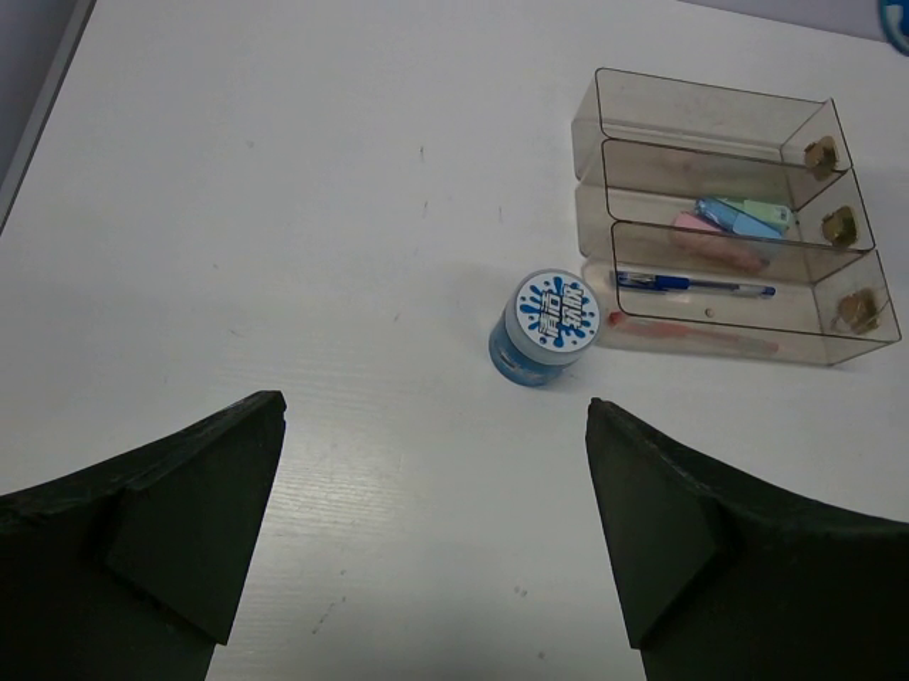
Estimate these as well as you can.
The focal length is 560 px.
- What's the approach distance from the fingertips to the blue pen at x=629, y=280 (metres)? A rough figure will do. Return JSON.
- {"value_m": 0.26}
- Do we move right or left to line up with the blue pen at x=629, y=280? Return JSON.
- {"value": "right"}
